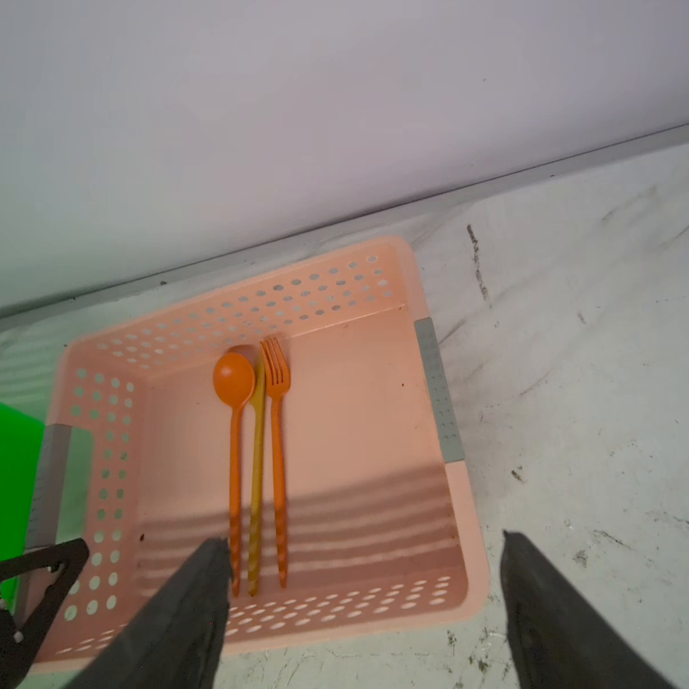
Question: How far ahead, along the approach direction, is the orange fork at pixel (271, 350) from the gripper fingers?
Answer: Around 24 cm forward.

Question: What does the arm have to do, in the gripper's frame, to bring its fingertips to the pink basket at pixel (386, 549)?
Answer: In the end effector's own frame, reaching the pink basket at pixel (386, 549) takes a move of 2 cm to the right, 16 cm down and 12 cm forward.

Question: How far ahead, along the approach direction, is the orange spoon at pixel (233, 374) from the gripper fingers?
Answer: About 22 cm along the axis.

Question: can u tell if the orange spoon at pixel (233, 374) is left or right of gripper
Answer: Left, I think.

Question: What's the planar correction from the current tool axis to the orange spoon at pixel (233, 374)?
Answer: Go 10 cm to the left and 9 cm down.

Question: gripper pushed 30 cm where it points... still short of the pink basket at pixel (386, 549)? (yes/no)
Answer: No

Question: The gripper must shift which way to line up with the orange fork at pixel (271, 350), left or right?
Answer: That's left.

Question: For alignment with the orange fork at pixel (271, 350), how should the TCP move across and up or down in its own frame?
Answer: Aligning the claw with the orange fork at pixel (271, 350) in the tool frame takes 7 cm to the left and 8 cm down.

